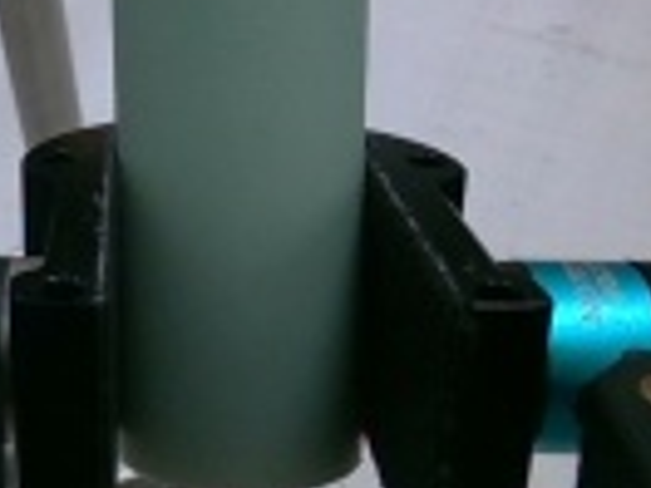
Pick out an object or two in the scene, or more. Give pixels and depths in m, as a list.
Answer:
- green handle (244, 22): 0.084 m

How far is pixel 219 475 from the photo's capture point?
96 mm

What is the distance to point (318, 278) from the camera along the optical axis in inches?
3.73

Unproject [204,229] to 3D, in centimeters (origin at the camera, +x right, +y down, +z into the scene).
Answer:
(-1.0, -0.1, 9.0)

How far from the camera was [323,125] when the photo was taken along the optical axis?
0.295ft

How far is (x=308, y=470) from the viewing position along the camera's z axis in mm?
98

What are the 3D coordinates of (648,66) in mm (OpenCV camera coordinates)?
(151, -86, 545)

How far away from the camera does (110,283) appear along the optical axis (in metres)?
0.083

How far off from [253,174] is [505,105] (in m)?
0.448

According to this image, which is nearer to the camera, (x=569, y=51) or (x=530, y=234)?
(x=530, y=234)

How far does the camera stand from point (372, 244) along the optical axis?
9.8 cm

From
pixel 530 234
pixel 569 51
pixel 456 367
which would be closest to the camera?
pixel 456 367

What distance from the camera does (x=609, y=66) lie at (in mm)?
544

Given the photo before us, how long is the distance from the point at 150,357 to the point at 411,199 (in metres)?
0.026

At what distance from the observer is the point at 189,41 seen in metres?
0.084

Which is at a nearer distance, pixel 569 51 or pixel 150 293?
pixel 150 293

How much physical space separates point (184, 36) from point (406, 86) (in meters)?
0.453

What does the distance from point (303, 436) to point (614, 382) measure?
30 mm
